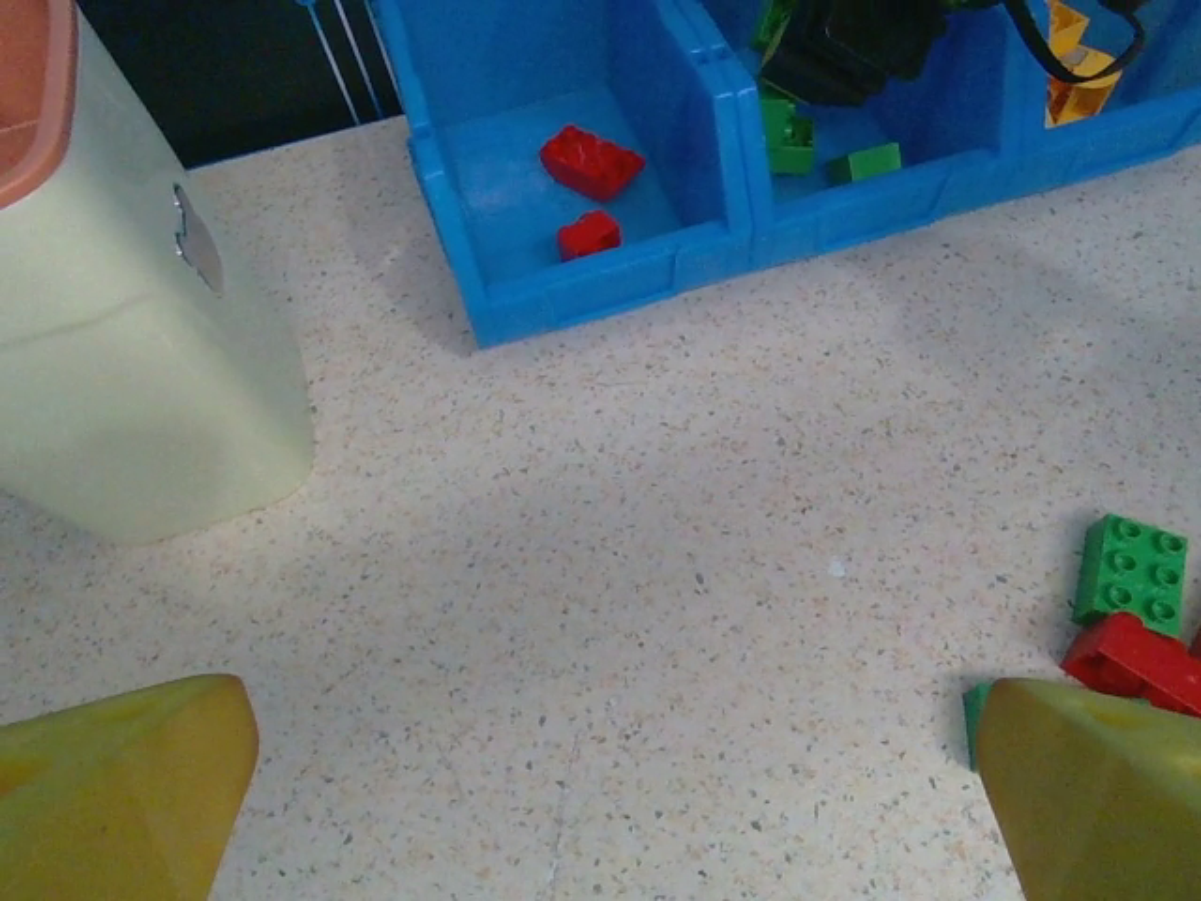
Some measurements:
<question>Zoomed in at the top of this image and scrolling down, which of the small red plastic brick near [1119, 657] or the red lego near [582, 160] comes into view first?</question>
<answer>The red lego.</answer>
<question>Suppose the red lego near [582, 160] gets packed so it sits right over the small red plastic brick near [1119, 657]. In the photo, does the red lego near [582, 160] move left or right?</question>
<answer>Right.</answer>
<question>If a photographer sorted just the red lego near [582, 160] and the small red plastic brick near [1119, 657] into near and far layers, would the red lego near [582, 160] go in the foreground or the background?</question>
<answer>The background.</answer>
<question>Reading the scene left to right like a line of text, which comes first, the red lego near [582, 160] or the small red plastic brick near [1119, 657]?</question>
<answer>The red lego.</answer>
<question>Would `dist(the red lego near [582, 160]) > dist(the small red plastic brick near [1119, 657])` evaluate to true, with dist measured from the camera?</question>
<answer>Yes.</answer>
